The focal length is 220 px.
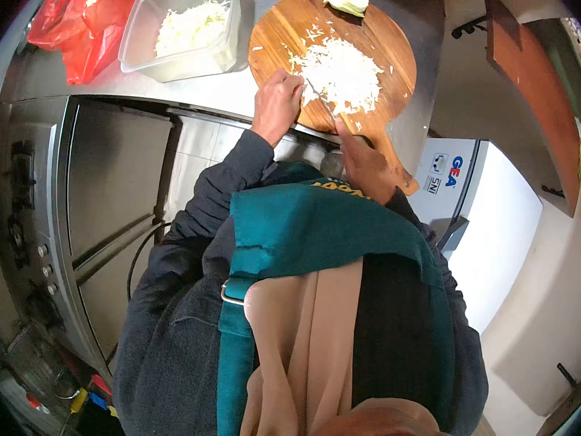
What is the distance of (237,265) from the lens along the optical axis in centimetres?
17.5

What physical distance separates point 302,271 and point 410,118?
38.8cm

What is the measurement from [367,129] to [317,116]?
0.302 feet

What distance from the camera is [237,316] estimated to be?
0.141 m

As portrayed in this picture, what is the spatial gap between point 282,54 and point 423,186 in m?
0.600

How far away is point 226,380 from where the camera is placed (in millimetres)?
111

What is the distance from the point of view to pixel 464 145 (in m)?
0.478

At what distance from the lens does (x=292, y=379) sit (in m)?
0.111

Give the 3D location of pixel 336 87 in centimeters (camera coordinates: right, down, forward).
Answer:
(7.7, -22.2, 32.7)

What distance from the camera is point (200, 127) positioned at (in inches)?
44.53

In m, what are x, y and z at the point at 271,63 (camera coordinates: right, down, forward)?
(-0.033, -0.261, 0.313)

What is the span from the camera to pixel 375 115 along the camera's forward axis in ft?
1.139

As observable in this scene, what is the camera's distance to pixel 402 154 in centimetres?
39.0

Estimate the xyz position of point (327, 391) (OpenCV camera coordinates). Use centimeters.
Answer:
(2.1, 10.1, 10.0)

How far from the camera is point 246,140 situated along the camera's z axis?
0.998 ft
